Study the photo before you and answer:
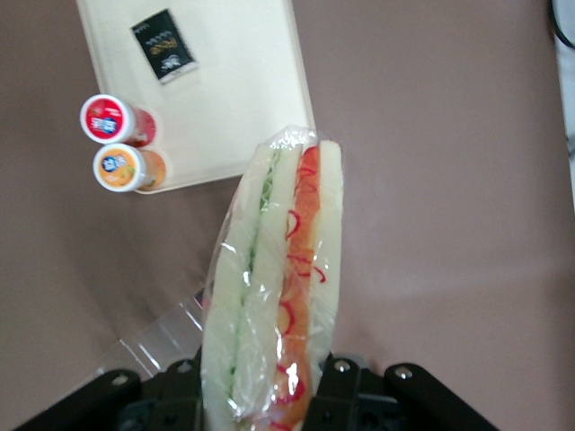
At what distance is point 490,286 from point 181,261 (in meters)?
0.433

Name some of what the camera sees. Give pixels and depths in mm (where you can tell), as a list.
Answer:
- cream-beige tray [242,98]: 457 mm
- clear-wrapped sandwich [273,288]
- black packet [163,45]: 423 mm

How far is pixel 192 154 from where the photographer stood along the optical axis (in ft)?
1.529

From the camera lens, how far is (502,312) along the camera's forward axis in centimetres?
48.4

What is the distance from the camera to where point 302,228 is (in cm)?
12.4

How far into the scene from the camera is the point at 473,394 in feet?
1.635

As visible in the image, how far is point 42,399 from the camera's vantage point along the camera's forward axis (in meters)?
0.511

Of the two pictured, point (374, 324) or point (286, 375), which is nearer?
point (286, 375)

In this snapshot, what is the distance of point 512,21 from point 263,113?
34.2 centimetres

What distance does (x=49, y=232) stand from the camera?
1.583 ft

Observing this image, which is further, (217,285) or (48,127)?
(48,127)

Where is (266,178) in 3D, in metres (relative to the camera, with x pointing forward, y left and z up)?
(0.138, 0.010, 0.015)

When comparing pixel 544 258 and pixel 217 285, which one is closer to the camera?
pixel 217 285

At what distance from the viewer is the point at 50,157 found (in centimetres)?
47.1

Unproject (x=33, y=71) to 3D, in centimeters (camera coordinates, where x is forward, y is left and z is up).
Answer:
(45.9, 34.5, 19.4)

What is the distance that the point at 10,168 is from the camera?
1.555ft

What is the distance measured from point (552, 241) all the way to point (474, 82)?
9.56 inches

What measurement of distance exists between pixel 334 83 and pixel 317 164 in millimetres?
352
